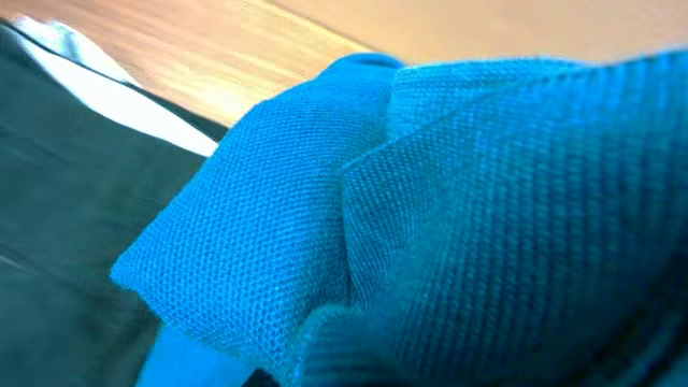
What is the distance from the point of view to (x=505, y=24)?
37.5 cm

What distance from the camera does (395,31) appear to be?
0.409 m

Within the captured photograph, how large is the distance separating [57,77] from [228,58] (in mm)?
160

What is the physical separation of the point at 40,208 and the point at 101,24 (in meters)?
0.191

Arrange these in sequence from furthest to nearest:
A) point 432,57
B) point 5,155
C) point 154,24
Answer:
point 432,57 > point 154,24 > point 5,155

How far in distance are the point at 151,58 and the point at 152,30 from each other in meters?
0.037

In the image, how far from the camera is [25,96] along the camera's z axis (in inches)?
12.74

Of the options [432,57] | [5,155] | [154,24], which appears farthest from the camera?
[432,57]

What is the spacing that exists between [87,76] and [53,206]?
128mm

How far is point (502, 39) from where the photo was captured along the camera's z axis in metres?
0.384

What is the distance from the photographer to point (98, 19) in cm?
35.2

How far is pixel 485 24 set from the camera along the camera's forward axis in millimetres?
377

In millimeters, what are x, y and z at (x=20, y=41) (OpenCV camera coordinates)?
(-306, -144, 326)

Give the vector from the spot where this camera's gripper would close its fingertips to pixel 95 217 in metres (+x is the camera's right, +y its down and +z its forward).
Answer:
(-0.235, -0.012, 0.230)

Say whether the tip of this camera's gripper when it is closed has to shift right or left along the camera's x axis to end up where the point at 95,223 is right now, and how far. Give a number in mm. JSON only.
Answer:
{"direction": "left", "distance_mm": 234}

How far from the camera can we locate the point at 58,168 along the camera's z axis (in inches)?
12.75

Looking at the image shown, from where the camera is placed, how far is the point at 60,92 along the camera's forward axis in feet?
1.086

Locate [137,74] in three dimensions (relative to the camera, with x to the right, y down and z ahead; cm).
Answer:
(-20.7, -11.9, 34.3)

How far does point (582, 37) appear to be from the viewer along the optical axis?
15.10 inches

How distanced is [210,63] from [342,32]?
0.538 ft

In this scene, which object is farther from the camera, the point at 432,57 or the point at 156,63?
the point at 432,57

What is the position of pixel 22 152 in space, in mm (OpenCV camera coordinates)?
(-299, -39, 319)

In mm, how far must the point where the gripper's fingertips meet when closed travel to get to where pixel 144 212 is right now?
303

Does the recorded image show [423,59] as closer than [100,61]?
No

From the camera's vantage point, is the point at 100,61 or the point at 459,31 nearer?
the point at 100,61

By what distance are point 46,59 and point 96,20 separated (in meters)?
0.061
